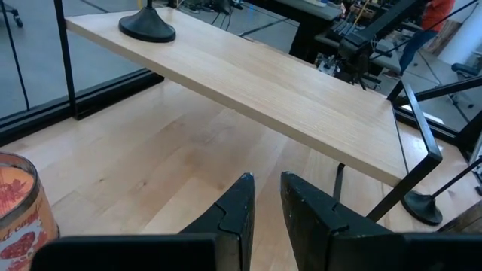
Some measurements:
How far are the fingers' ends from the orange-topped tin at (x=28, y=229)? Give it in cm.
about 19 cm
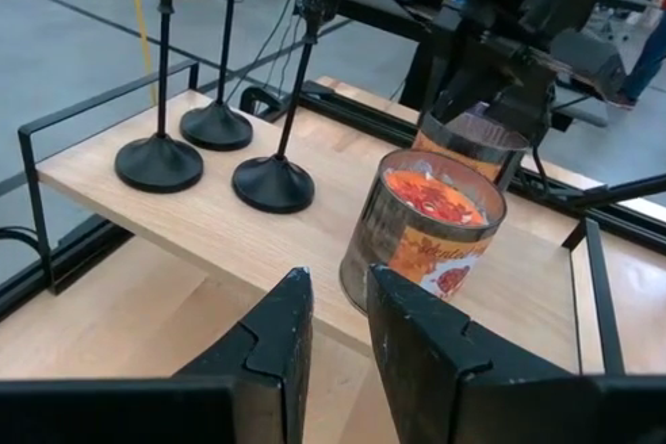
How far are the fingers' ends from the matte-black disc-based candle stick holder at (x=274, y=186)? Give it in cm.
about 24 cm
